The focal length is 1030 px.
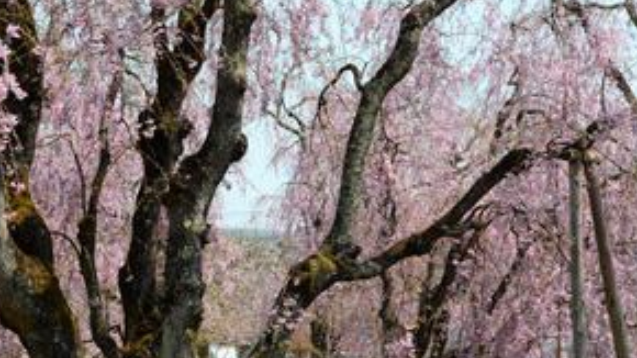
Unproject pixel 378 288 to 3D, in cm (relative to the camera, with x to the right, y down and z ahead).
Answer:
(159, 292, 2757)

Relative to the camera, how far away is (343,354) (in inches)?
1513

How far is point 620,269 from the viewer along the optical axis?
15.5 m

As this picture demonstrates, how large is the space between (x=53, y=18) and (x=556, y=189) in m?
7.67

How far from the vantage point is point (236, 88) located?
9.88 metres

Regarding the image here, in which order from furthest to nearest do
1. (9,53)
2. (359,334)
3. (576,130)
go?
(359,334) → (576,130) → (9,53)

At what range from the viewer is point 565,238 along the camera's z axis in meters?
14.5

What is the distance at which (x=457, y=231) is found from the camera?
1089 centimetres

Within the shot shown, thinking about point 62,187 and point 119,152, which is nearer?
point 119,152

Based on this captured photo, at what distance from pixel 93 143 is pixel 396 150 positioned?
278 inches

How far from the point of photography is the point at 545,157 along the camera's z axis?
11.4 metres

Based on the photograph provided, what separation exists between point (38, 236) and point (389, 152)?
10489 millimetres

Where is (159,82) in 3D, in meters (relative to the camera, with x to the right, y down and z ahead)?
(-1.71, -1.03, 10.95)

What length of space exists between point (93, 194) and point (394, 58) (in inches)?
152

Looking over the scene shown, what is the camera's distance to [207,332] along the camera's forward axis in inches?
831

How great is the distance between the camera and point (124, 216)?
17.4 meters

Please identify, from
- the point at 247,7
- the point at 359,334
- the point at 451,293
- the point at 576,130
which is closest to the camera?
the point at 247,7

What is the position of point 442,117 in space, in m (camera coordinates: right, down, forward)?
(2.80, -1.40, 23.65)

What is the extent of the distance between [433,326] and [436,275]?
15.5ft

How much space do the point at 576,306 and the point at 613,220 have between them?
553cm

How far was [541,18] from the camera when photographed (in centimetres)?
1591

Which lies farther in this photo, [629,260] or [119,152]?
[629,260]

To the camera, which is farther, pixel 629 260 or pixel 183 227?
pixel 629 260
